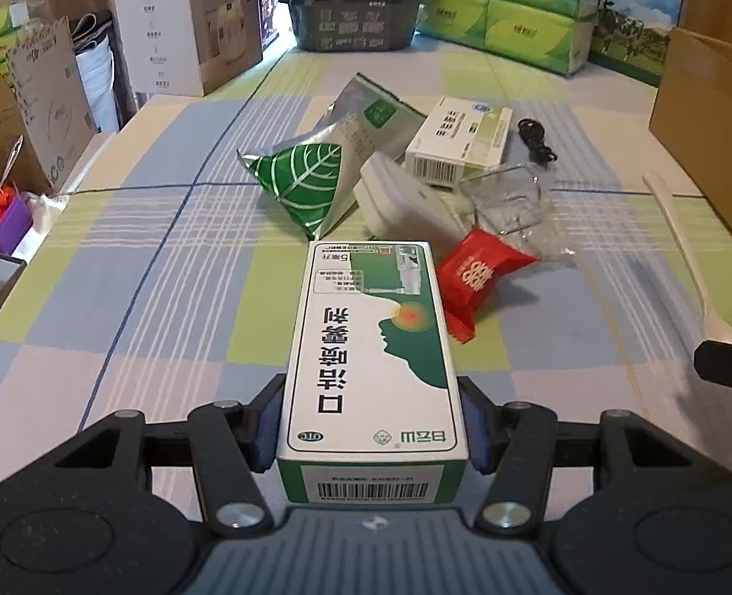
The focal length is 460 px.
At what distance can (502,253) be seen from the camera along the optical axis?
9.38 inches

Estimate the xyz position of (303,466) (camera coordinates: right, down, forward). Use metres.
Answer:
(-0.017, 0.046, 0.118)

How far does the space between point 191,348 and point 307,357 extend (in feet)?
0.388

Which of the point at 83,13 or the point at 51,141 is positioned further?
the point at 83,13

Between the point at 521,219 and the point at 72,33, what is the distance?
149.3 cm

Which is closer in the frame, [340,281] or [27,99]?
[340,281]

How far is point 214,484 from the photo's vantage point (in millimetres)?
69

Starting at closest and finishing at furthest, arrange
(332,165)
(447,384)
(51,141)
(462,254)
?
(447,384) → (462,254) → (332,165) → (51,141)

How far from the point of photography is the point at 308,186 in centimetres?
30.1

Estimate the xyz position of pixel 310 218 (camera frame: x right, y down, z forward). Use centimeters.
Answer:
(-3.7, -5.2, 29.6)

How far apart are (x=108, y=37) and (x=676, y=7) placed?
61.28 inches

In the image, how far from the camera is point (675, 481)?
6.0cm

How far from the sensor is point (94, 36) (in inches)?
41.65

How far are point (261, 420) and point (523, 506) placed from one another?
0.235 feet

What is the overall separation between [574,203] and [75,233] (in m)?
0.403

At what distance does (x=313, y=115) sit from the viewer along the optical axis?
433 millimetres

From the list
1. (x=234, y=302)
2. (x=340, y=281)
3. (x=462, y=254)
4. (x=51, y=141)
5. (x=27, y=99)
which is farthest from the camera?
(x=51, y=141)

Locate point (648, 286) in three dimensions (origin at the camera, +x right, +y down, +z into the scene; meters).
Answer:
(0.190, -0.005, 0.266)

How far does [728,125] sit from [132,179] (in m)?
0.536

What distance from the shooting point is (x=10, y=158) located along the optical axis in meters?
0.780

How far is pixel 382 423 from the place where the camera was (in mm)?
129

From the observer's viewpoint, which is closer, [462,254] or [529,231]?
[462,254]

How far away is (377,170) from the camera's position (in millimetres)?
261
